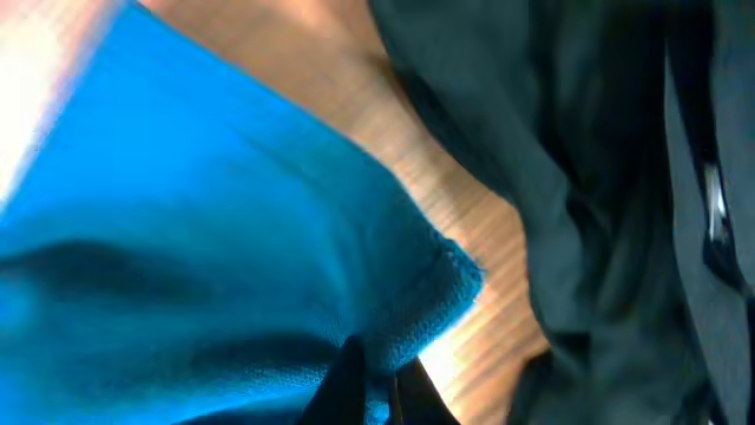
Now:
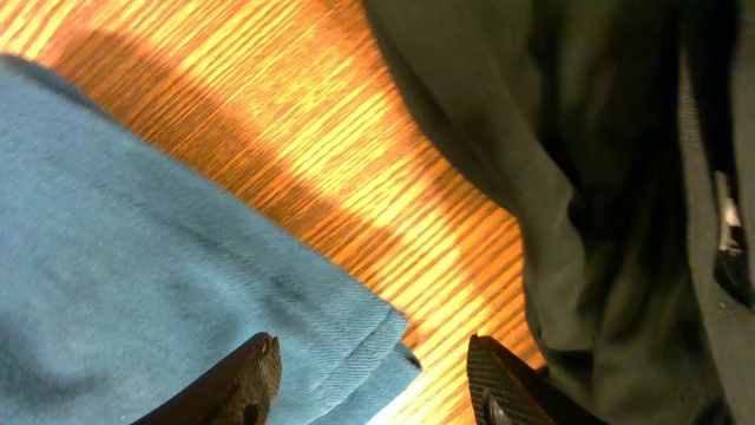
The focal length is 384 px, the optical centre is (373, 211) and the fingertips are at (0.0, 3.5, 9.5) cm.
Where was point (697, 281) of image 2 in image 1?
[682, 264]
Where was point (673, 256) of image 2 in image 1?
[660, 242]
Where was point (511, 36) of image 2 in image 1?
[510, 42]
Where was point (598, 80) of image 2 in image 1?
[591, 84]
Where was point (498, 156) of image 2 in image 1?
[498, 152]
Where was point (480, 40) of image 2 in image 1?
[480, 49]
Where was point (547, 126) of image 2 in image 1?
[545, 124]
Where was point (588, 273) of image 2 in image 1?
[584, 259]
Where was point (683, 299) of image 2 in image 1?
[670, 280]
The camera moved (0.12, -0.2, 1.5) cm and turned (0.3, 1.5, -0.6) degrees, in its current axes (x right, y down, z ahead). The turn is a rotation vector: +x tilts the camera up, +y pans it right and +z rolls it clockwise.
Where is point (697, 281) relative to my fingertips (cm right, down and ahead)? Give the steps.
In image 1: (682, 264)
Lens distortion: small
Without the rotation = (682, 264) rotated by (-0.3, -1.5, 0.6) degrees = (665, 268)
Parallax in x = 665 - 697 = -32 px
Pixels from centre = 665 - 373 = 292 px
Depth = (focal length × move right - pixels from centre × move ahead) / parallax = (384 × 0.12 - 292 × 1.5) / (-32) = (46.08 - 438) / (-32) = -391.92 / (-32) = 12.2 cm
Right of the camera = (x - centre x) × depth / focal length = (697 - 373) × 12.2 / 384 = 10.3 cm
Down from the camera = (y - centre y) × depth / focal length = (281 - 211) × 12.2 / 384 = 2.2 cm
From the fingertips = (right, down, depth) - fingertips = (10.3, 2.2, 12.2) - (0.0, 3.5, 9.5) = (10.3, -1.3, 2.7) cm
Between the fingers? no
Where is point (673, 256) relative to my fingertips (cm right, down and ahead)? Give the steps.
In image 1: (660, 242)
Lens distortion: small
Without the rotation = (660, 242) rotated by (-0.3, -1.5, 0.6) degrees = (644, 246)
Parallax in x = 644 - 673 = -29 px
Pixels from centre = 644 - 373 = 271 px
Depth = (focal length × move right - pixels from centre × move ahead) / parallax = (384 × 0.12 - 271 × 1.5) / (-29) = (46.08 - 406.5) / (-29) = -360.42 / (-29) = 12.4 cm
Right of the camera = (x - centre x) × depth / focal length = (673 - 373) × 12.4 / 384 = 9.7 cm
Down from the camera = (y - centre y) × depth / focal length = (256 - 211) × 12.4 / 384 = 1.5 cm
From the fingertips = (right, down, depth) - fingertips = (9.7, 1.5, 12.4) - (0.0, 3.5, 9.5) = (9.7, -2.0, 2.9) cm
Between the fingers? no
